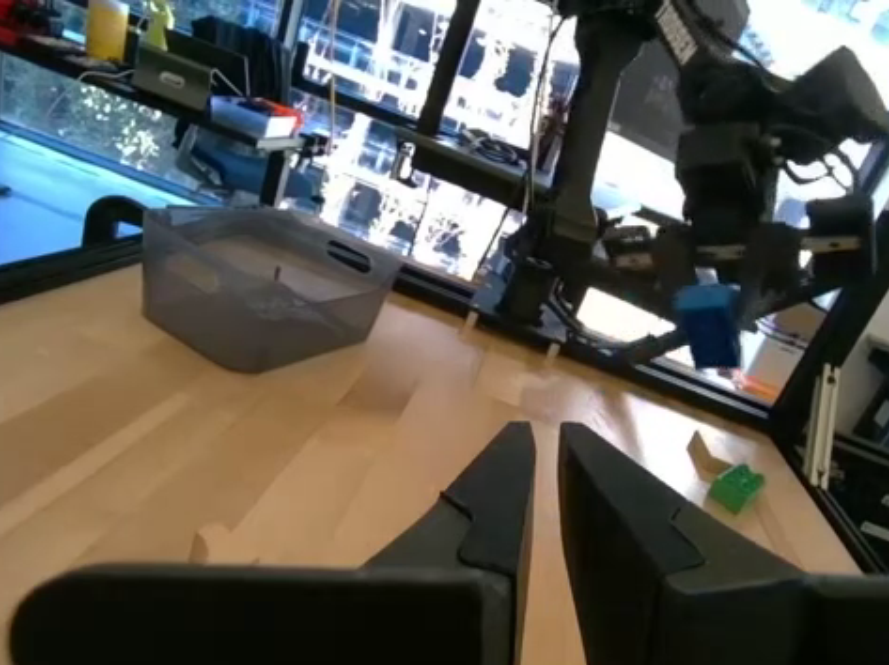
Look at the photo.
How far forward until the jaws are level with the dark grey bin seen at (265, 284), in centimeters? Roughly 34.8 centimetres ahead of the tips.
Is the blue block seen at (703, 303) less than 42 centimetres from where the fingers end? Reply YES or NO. YES
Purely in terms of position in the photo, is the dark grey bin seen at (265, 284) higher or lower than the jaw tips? The dark grey bin seen at (265, 284) is higher in the photo.
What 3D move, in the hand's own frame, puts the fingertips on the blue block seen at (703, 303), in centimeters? Shift 13.2 centimetres right, 5.8 centimetres down and 29.8 centimetres forward.
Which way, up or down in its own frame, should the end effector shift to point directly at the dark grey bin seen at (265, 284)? Move the gripper down.
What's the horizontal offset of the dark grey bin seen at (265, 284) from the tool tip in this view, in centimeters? Close to 18.1 centimetres left.
